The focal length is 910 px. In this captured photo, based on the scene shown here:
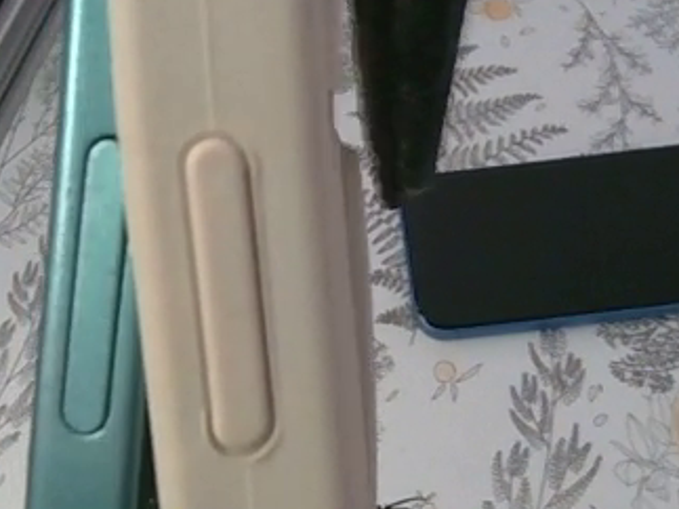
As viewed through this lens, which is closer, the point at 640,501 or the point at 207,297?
the point at 207,297

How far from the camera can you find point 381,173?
0.296ft

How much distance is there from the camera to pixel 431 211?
1.189 feet

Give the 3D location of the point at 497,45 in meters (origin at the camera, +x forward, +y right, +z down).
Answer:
(0.409, 0.071, -0.095)

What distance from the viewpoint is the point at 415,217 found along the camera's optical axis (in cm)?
36.1

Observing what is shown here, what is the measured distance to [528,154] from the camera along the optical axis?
38.1 cm

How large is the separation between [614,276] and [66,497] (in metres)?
0.310

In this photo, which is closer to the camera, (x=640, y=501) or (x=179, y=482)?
(x=179, y=482)

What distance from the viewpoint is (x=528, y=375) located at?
33.7 centimetres

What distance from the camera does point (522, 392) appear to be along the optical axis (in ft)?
1.098

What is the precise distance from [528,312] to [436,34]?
10.72 inches

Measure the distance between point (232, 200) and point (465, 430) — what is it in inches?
11.49

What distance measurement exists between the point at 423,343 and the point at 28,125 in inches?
7.97

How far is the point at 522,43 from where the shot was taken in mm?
408

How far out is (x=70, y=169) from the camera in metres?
0.061

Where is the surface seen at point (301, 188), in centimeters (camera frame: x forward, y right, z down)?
(5.0, -0.2, -0.4)

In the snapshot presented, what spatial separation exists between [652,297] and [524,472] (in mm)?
82

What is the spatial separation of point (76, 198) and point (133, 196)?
0.49 inches

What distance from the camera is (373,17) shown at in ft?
0.253

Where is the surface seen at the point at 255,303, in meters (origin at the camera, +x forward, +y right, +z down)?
(0.051, -0.005, 0.003)
